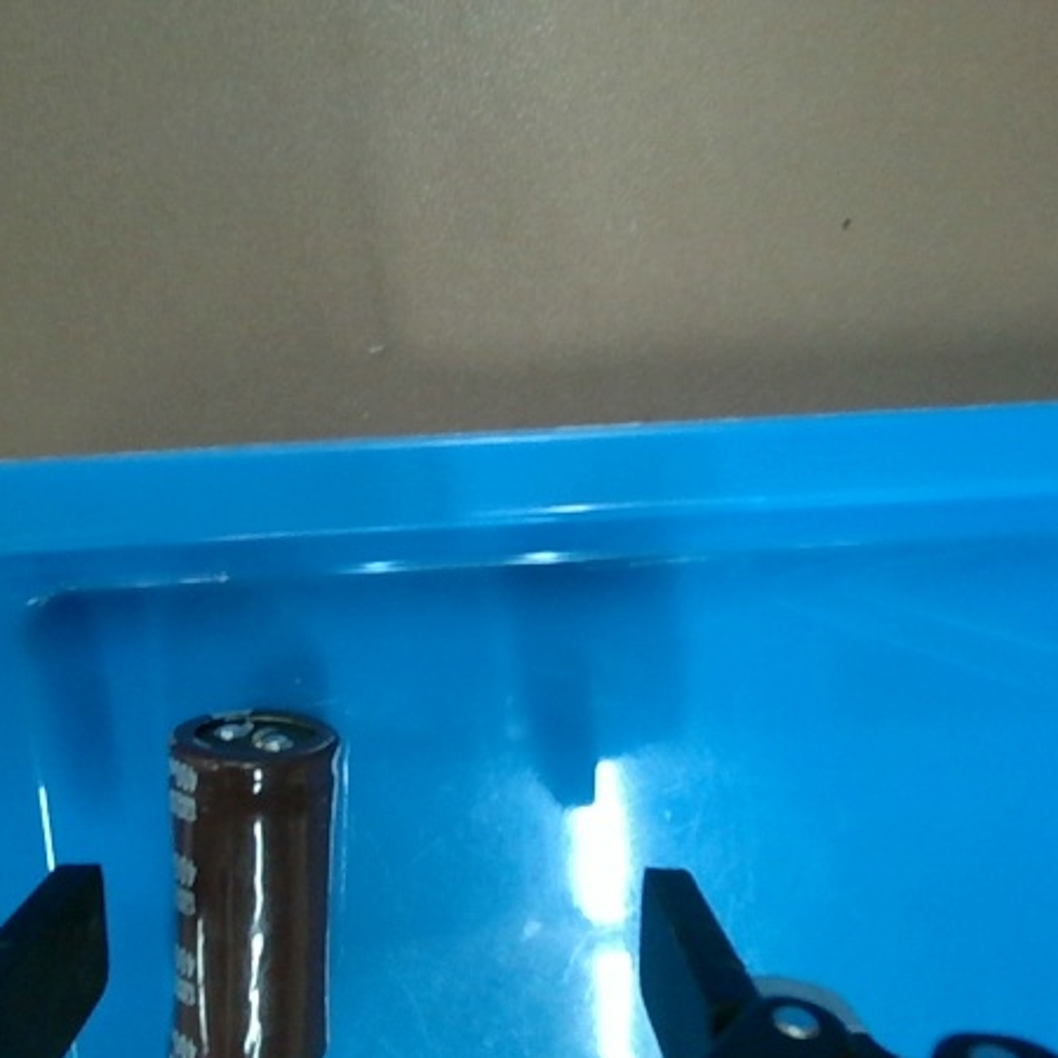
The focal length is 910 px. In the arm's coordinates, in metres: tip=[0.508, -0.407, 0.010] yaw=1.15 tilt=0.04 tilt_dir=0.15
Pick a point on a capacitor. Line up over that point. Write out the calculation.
Capacitor: pixel (252, 904)
Going straight down, the gripper lands at: (376, 877)
Error right in the picture ≈ -0.019 m
Error up in the picture ≈ 0.009 m, ignoring height (the point only appears below the landing spot because of the viewpoint)
Picture right, in the arm's axes = (cos(yaw), sin(yaw)) = (cos(1.15), sin(1.15)) = (0.408, 0.913)
Picture up, in the arm's axes = (-sin(yaw), cos(yaw)) = (-0.913, 0.408)
Move = error right × picture right + error up × picture up = -0.019 × (0.408, 0.913) + 0.009 × (-0.913, 0.408) = (-0.016, -0.014) m
Goal = tip + move = (0.508, -0.407) + (-0.016, -0.014) = (0.492, -0.421) m
Length of the move = √((-0.016)² + (-0.014)²) = 0.021 m
Lined up to begin with (within 0.02 m)? 0.021 ≥ 0.02, so no
